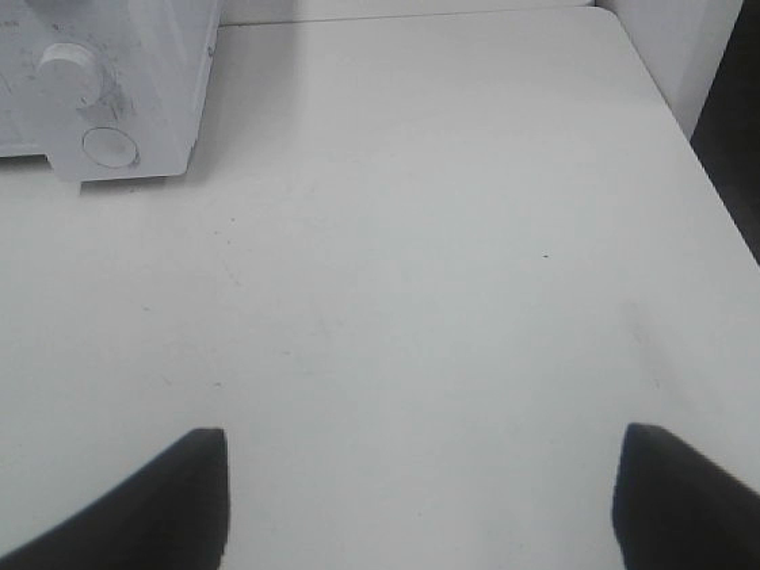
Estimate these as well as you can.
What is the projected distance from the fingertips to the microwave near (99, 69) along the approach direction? approximately 0.353 m
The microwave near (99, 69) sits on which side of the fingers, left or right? left
